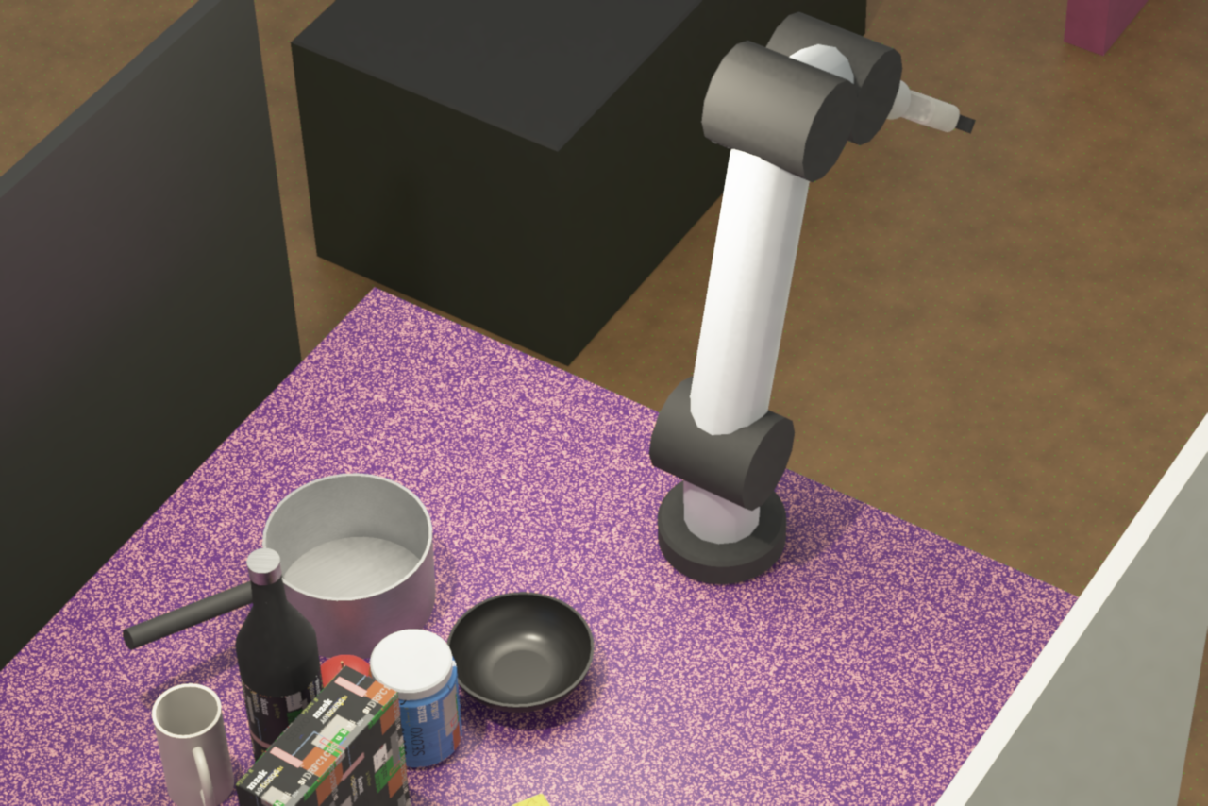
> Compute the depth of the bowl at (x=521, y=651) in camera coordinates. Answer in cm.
321 centimeters
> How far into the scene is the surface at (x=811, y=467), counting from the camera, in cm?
450 centimeters
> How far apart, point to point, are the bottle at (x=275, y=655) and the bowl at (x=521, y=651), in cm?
34 centimeters
